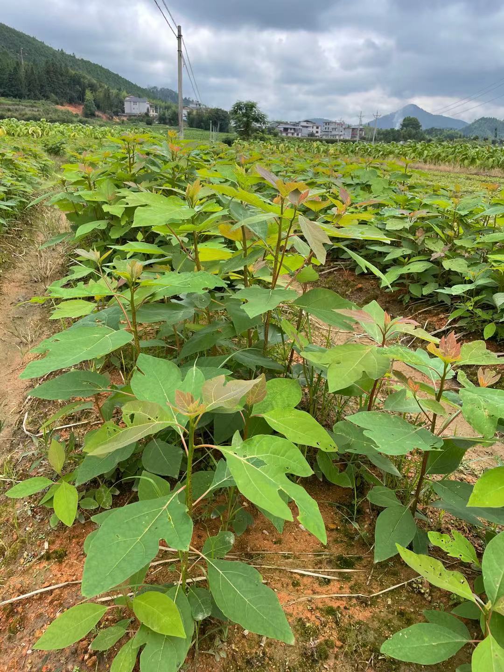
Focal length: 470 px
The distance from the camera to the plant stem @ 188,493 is 869 mm.
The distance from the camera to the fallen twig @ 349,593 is 945 mm.
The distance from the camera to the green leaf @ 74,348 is 926 mm.
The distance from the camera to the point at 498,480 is 858 mm.
